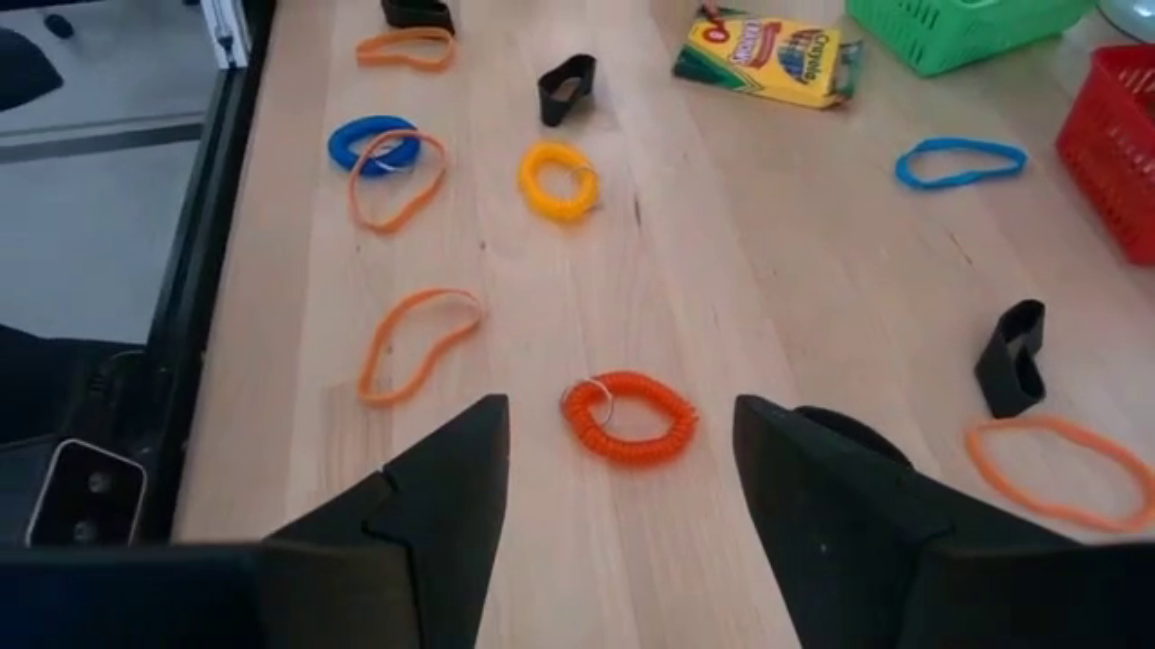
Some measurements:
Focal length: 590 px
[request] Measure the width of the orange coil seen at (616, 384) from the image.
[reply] Best guess: 5.6 centimetres.
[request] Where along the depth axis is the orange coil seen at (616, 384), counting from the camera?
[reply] Roughly 27.1 centimetres.
